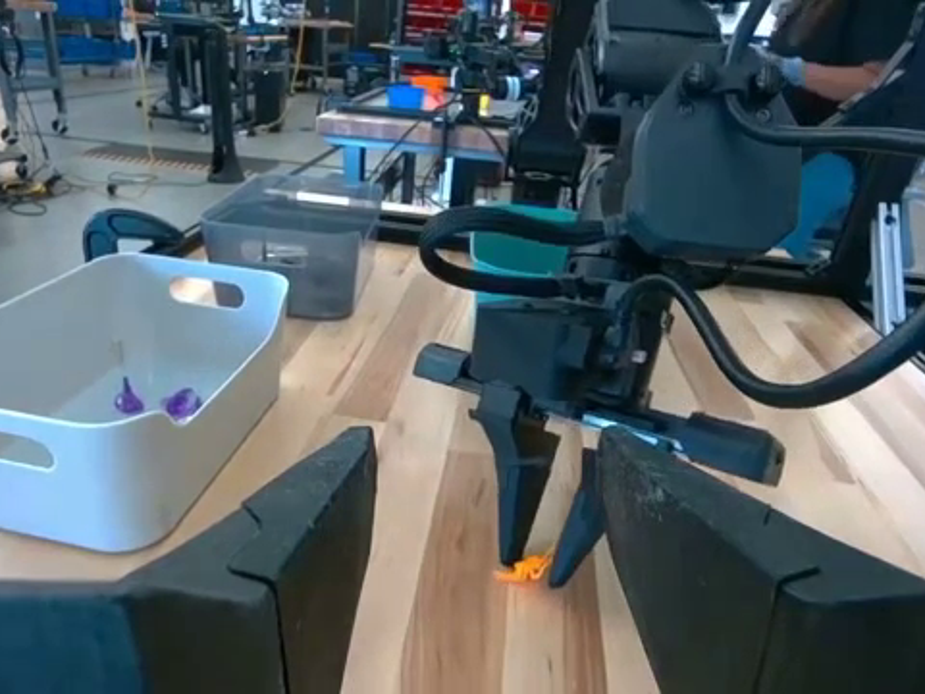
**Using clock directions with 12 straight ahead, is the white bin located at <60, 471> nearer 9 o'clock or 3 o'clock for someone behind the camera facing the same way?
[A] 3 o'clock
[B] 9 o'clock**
[B] 9 o'clock

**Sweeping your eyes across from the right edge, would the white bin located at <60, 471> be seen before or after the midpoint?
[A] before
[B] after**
[B] after

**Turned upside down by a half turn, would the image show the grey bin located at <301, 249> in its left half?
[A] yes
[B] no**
[B] no

